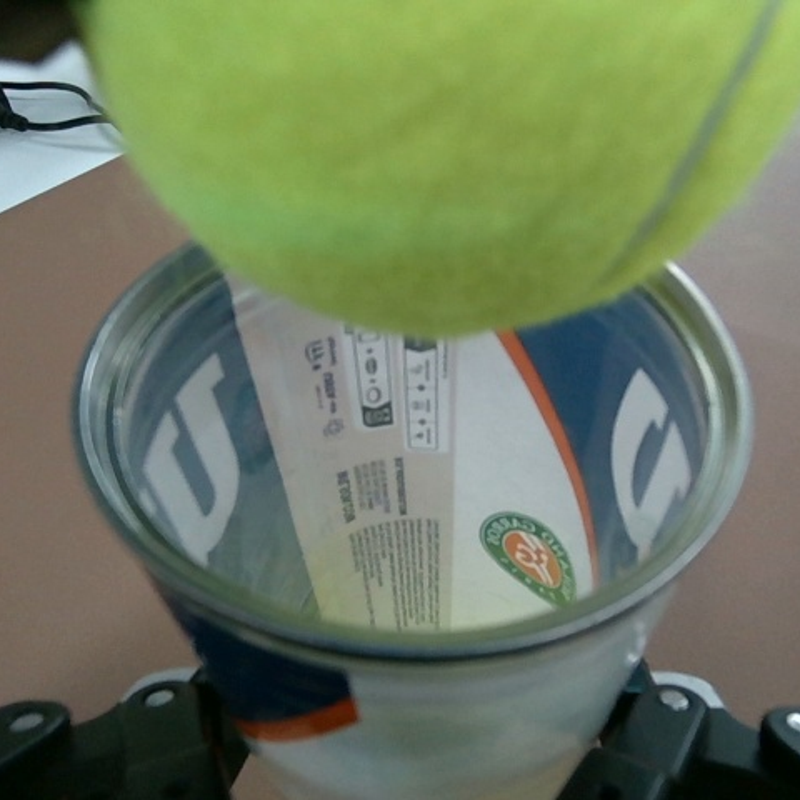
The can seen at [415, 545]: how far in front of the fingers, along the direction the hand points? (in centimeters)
4.3 centimeters
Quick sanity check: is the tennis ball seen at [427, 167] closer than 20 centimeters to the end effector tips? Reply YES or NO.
YES
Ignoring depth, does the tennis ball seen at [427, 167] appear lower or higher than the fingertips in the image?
higher
